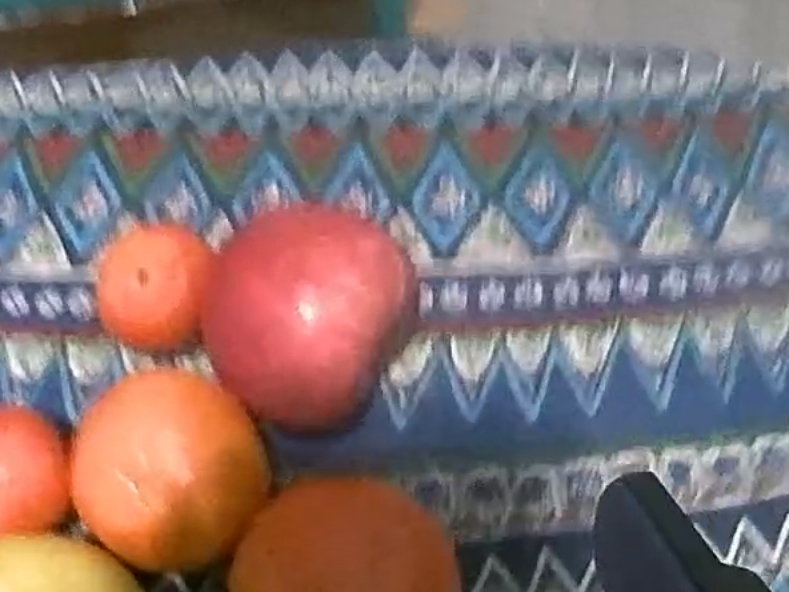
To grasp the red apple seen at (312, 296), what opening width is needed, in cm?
6.1 cm
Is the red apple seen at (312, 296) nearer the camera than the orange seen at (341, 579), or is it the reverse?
the orange
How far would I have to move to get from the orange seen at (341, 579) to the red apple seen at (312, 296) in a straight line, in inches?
3.2 in
